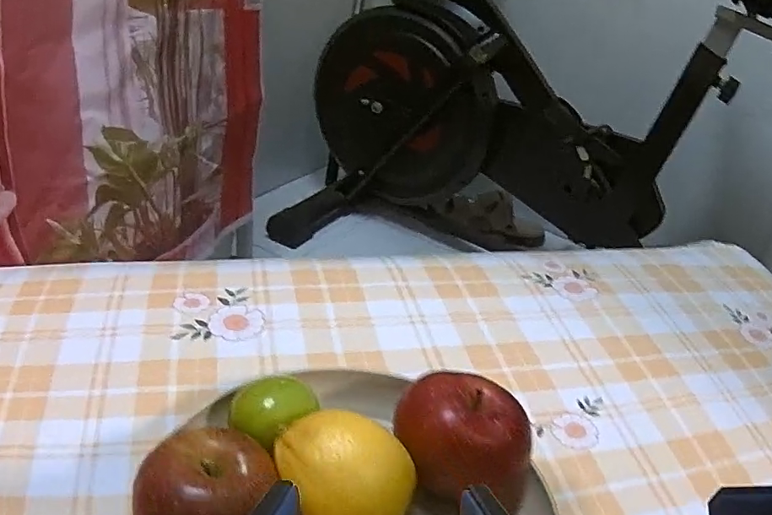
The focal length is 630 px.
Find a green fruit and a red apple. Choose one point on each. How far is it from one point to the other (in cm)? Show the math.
Green fruit: at (274, 403), depth ≈ 29.2 cm
Red apple: at (462, 430), depth ≈ 28.0 cm
Difference in the image plane ≈ 8.7 cm
Depth difference = 29.2 - 28.0 = 1.2 cm
Straight-line distance = √(difference in the image plane² + depth difference²) = √(8.7² + 1.2²) = 8.8 cm
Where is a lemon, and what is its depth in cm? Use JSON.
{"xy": [354, 475], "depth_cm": 26.0}
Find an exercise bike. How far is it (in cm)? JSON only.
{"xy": [411, 113], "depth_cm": 131.1}
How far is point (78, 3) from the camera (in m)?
0.574
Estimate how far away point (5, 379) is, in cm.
34.3
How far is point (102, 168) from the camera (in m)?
0.728
